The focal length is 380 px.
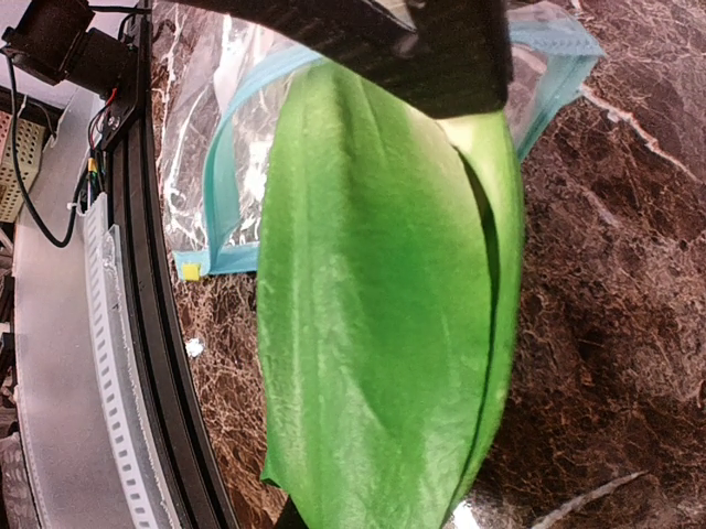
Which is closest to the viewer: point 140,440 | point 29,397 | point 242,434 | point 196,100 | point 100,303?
point 242,434

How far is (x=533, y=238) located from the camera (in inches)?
4.50

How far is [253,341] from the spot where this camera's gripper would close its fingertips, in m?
0.09

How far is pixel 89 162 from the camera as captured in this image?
1.062 ft

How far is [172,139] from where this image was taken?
24.4 cm

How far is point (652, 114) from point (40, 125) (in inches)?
30.41

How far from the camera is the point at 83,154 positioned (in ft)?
1.19

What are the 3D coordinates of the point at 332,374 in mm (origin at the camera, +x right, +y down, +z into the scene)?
(-1, 13, 45)

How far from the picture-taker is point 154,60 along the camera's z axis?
11.97 inches

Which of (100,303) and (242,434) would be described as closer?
(242,434)

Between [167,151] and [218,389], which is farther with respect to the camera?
[167,151]

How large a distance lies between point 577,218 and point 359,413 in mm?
105

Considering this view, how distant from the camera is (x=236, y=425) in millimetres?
168

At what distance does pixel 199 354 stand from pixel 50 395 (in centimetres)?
31.1

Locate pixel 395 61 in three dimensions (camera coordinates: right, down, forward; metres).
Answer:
(0.007, -0.028, 0.047)

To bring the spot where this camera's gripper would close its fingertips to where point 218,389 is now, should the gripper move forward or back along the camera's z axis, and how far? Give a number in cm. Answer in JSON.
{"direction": "forward", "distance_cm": 8.5}

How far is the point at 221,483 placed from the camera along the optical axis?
0.08m

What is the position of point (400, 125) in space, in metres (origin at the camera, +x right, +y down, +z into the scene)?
(0.009, -0.022, 0.055)

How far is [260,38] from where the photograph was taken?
20.5 centimetres

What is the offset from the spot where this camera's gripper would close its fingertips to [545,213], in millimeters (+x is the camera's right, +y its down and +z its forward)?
(67, -69, 20)

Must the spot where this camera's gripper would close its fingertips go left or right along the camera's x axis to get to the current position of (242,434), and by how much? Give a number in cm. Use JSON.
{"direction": "left", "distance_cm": 4.9}

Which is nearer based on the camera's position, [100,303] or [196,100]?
[196,100]

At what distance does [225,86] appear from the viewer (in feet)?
0.71

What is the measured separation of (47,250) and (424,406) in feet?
1.72

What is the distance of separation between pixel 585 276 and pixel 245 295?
14.5cm

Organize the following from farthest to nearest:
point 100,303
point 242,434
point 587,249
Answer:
point 100,303 > point 242,434 > point 587,249

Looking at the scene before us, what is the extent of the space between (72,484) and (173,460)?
229 mm
